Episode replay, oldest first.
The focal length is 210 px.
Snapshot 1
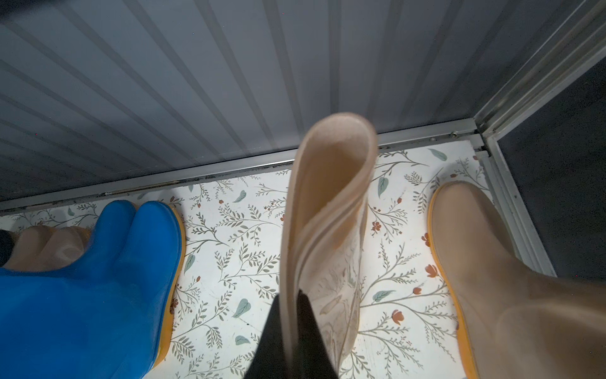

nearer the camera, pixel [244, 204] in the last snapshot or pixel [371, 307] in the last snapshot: pixel [371, 307] in the last snapshot
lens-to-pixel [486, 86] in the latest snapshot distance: 11.9 in
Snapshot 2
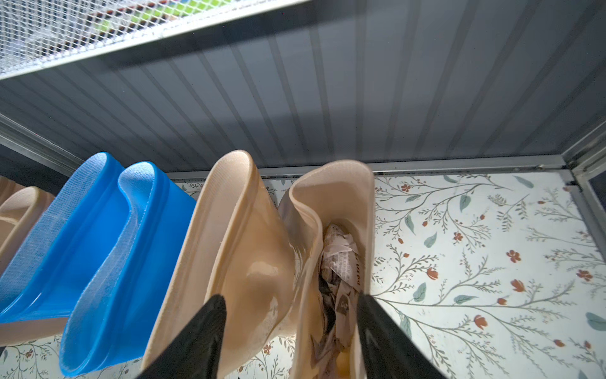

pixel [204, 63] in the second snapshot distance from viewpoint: 12.8 in
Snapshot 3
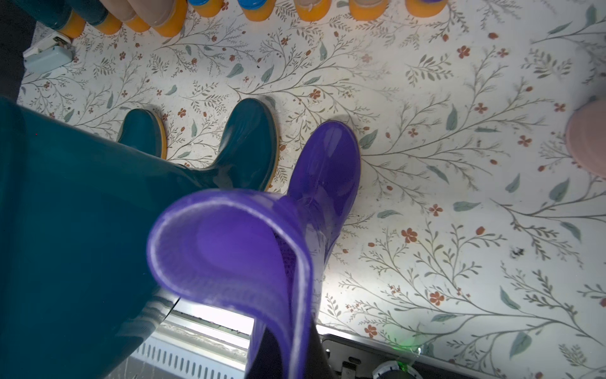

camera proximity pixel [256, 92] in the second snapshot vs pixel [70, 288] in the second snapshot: pixel [70, 288] in the second snapshot
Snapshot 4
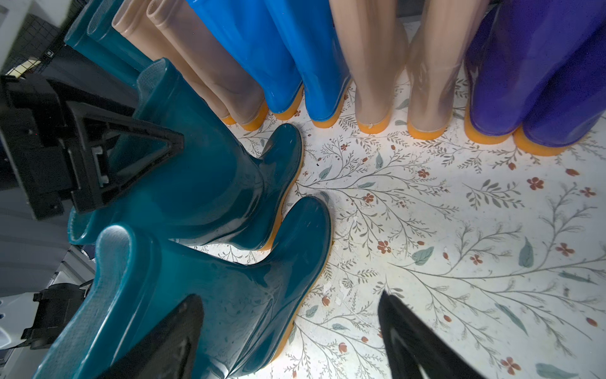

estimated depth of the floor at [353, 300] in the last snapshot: 12.1 in
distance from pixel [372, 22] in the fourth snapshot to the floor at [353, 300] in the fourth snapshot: 12.9 in
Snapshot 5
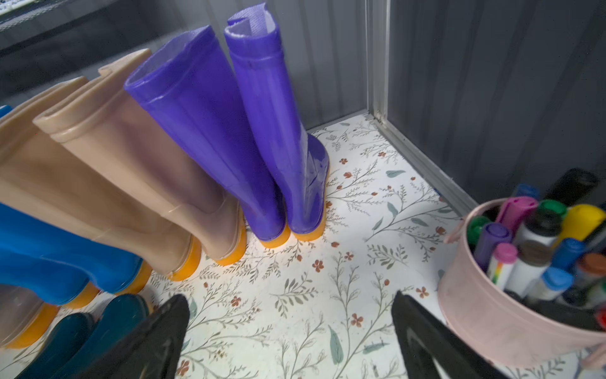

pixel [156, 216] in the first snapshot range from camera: 14.1 in
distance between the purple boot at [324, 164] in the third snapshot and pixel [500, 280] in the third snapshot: 9.9 in
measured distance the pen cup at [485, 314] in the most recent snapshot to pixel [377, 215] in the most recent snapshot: 7.0 in
